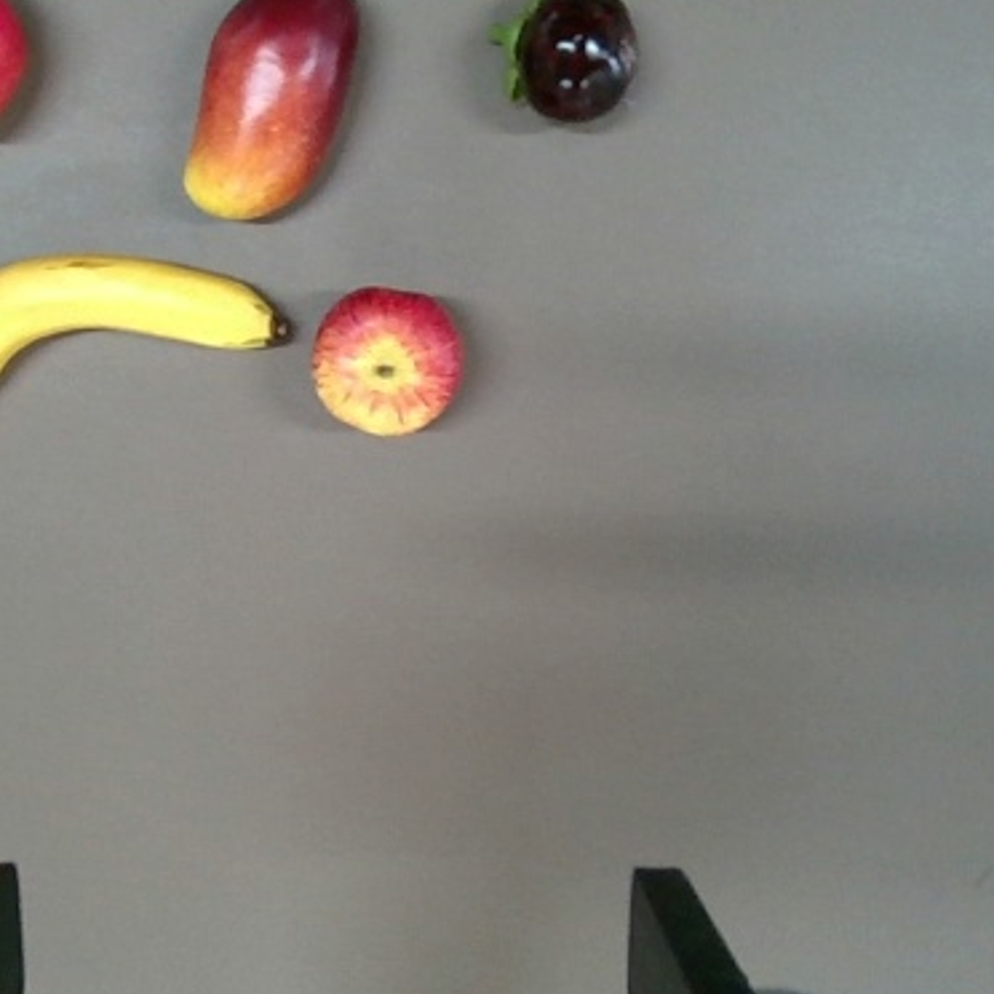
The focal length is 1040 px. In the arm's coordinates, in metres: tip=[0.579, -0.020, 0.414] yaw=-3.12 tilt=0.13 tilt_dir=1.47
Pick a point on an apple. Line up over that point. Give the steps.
Apple: at (386, 351)
Spot straight below the gripper: (383, 481)
Gap right in the image ≈ 0.004 m
Gap up in the image ≈ 0.074 m
Image right, in the arm's axes = (cos(yaw), sin(yaw)) = (cos(-3.12), sin(-3.12)) = (-1.000, -0.022)
Image up, in the arm's axes = (-sin(yaw), cos(yaw)) = (0.022, -1.000)
Move = gap right · image right + gap up · image up = 0.004 · (-1.000, -0.022) + 0.074 · (0.022, -1.000) = (-0.002, -0.074) m
Target = tip + move = (0.579, -0.020) + (-0.002, -0.074) = (0.577, -0.094) m
Distance to move = √((-0.002)² + (-0.074)²) = 0.074 m
Already lined up (within 0.02 m)? 0.074 ≥ 0.02, so no
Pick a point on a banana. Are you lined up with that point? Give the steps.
Banana: at (41, 297)
Spot straight below the gripper: (383, 481)
Gap right in the image ≈ -0.169 m
Gap up in the image ≈ 0.104 m
Image right, in the arm's axes = (cos(yaw), sin(yaw)) = (cos(-3.12), sin(-3.12)) = (-1.000, -0.022)
Image up, in the arm's axes = (-sin(yaw), cos(yaw)) = (0.022, -1.000)
Move = gap right · image right + gap up · image up = -0.169 · (-1.000, -0.022) + 0.104 · (0.022, -1.000) = (0.171, -0.100) m
Target = tip + move = (0.579, -0.020) + (0.171, -0.100) = (0.750, -0.120) m
Distance to move = √(0.171² + (-0.100)²) = 0.198 m
Lined up (within 0.02 m)? 0.198 ≥ 0.02, so no
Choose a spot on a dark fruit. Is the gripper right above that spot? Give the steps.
Dark fruit: at (570, 49)
Spot straight below the gripper: (383, 481)
Gap right in the image ≈ 0.092 m
Gap up in the image ≈ 0.209 m
Image right, in the arm's axes = (cos(yaw), sin(yaw)) = (cos(-3.12), sin(-3.12)) = (-1.000, -0.022)
Image up, in the arm's axes = (-sin(yaw), cos(yaw)) = (0.022, -1.000)
Move = gap right · image right + gap up · image up = 0.092 · (-1.000, -0.022) + 0.209 · (0.022, -1.000) = (-0.087, -0.211) m
Target = tip + move = (0.579, -0.020) + (-0.087, -0.211) = (0.492, -0.231) m
Distance to move = √((-0.087)² + (-0.211)²) = 0.228 m
Lined up (within 0.02 m)? 0.228 ≥ 0.02, so no
